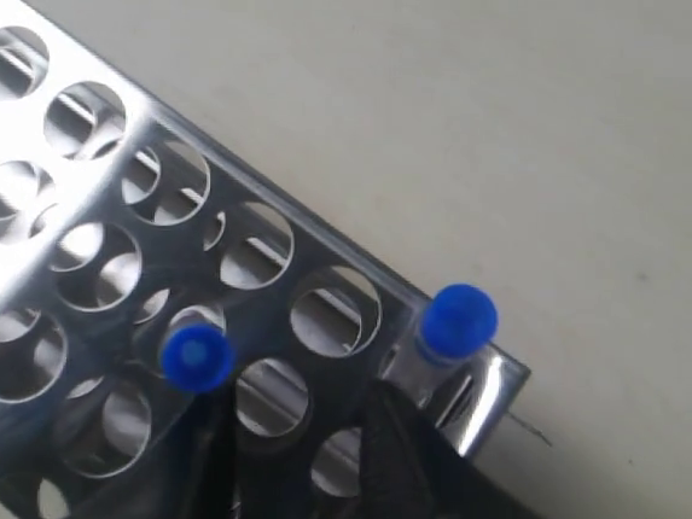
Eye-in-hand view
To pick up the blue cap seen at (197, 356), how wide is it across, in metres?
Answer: 0.012 m.
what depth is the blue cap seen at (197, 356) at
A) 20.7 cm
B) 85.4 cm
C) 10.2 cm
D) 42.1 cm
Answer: C)
